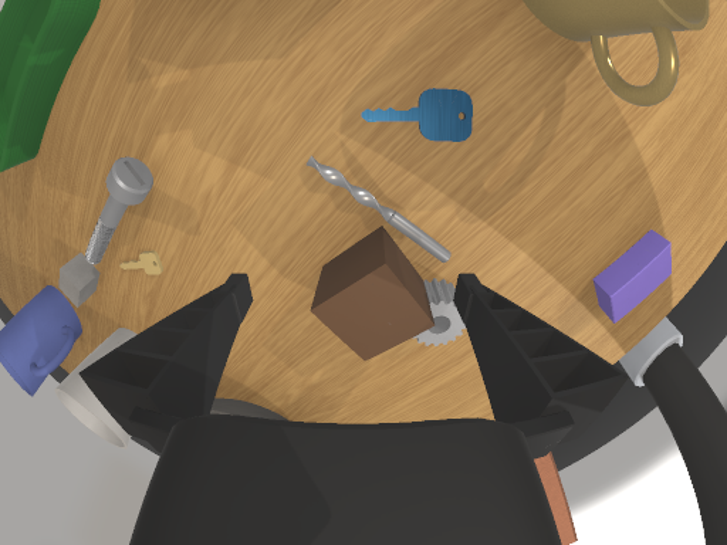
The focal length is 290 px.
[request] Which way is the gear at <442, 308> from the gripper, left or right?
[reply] Right, that's it.
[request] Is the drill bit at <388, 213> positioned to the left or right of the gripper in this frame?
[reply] For the drill bit at <388, 213>, it's right.
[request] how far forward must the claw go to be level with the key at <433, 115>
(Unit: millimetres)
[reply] About 26 millimetres along the axis.
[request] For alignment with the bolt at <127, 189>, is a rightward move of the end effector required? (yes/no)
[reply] no
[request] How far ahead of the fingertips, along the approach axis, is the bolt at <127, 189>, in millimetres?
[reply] Approximately 9 millimetres.
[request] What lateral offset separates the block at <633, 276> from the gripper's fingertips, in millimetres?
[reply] It's 200 millimetres to the right.
